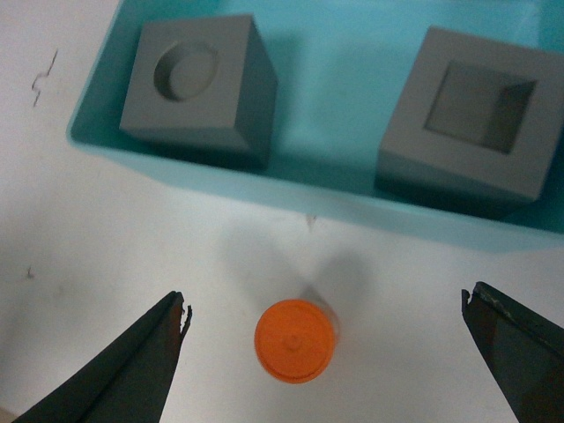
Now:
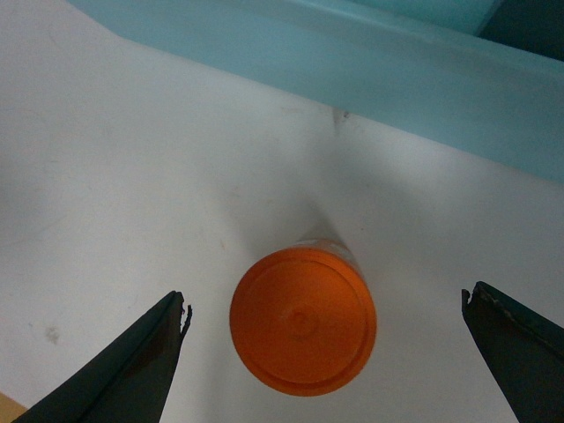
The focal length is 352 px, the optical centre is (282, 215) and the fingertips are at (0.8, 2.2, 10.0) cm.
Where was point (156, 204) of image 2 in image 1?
[196, 290]
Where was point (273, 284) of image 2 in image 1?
[276, 322]
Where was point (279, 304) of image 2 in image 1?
[281, 333]
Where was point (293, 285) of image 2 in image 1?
[287, 321]
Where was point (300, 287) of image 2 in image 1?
[291, 322]
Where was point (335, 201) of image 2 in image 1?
[315, 274]
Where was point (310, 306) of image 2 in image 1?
[298, 332]
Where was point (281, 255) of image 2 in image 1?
[279, 305]
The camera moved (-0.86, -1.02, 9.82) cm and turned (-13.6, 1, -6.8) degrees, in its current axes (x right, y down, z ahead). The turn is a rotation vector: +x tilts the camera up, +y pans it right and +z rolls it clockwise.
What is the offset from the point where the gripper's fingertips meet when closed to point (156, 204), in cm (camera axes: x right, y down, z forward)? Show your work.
In image 1: (196, 290)
Lens distortion: small
Corrected for the turn = (196, 290) rotated by (13.6, -1, 6.8) degrees = (188, 195)
Disparity in x = 188 - 156 = 32 px
Pixels from centre = 188 - 282 = -94 px
Depth = (focal length * move right - pixels from centre * move ahead) / disparity = (352 * (-0.86) - (-94) * 9.82) / 32 = (-302.72 - (-923.08)) / 32 = 620.36 / 32 = 19.4 cm
Right of the camera = (x - centre x) * depth / focal length = (156 - 282) * 19.4 / 352 = -6.9 cm
Down from the camera = (y - centre y) * depth / focal length = (204 - 215) * 19.4 / 352 = -0.6 cm
Offset = (right, down, depth) - fingertips = (-6.9, -0.6, 19.4) - (0.8, 2.2, 10.0) = (-7.7, -2.8, 9.4) cm
Between the fingers? no
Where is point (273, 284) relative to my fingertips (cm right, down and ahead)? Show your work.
In image 1: (276, 322)
Lens distortion: small
Corrected for the turn = (276, 322) rotated by (13.6, -1, 6.8) degrees = (263, 234)
Disparity in y = 234 - 284 = -50 px
Pixels from centre = 234 - 215 = 19 px
Depth = (focal length * move down - pixels from centre * move ahead) / disparity = (352 * (-1.02) - 19 * 9.82) / (-50) = (-359.04 - 186.58) / (-50) = -545.62 / (-50) = 10.9 cm
Right of the camera = (x - centre x) * depth / focal length = (273 - 282) * 10.9 / 352 = -0.3 cm
Down from the camera = (y - centre y) * depth / focal length = (284 - 215) * 10.9 / 352 = 2.1 cm
Offset = (right, down, depth) - fingertips = (-0.3, 2.1, 10.9) - (0.8, 2.2, 10.0) = (-1.1, -0.1, 0.9) cm
Between the fingers? maybe
